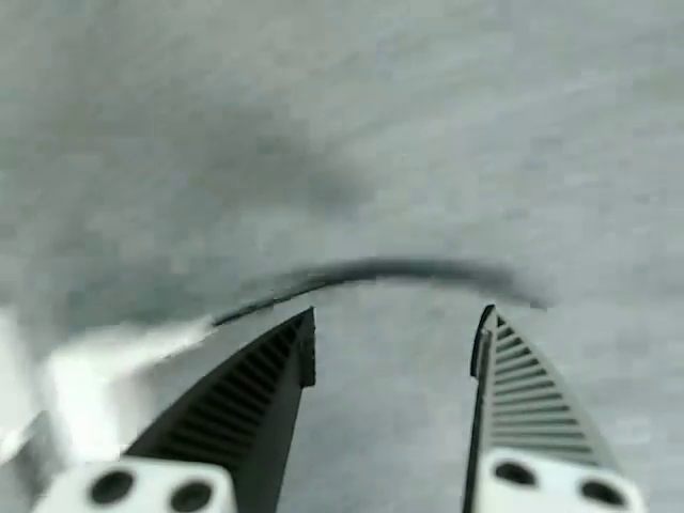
[INFO] greater camera distance (the spot at (51, 242), the spot at (497, 82)): spot at (51, 242)
[INFO] far object the spot at (578, 161) vs the spot at (176, 360): spot at (176, 360)
[INFO] camera-to-spot at (503, 153) distance (mm): 169
[INFO] the spot at (628, 368) camera distance (mm): 170
[INFO] viewer distance to the spot at (179, 490) (mm): 71
[INFO] distance between the spot at (51, 242) and the spot at (628, 368) (mm): 228
